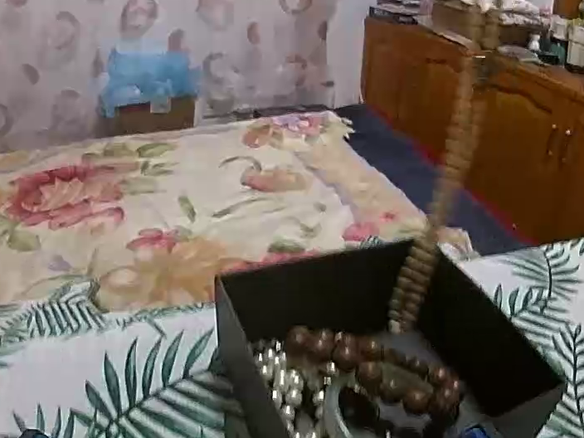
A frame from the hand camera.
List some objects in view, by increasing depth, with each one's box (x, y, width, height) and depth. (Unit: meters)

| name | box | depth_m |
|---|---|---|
| brown bead bracelet | [285, 325, 177, 99] | 0.235 |
| wooden cabinet | [466, 72, 101, 168] | 1.487 |
| cardboard box | [97, 96, 100, 41] | 1.729 |
| blue plastic bag | [100, 49, 99, 68] | 1.808 |
| wooden cabinet | [363, 21, 100, 137] | 1.874 |

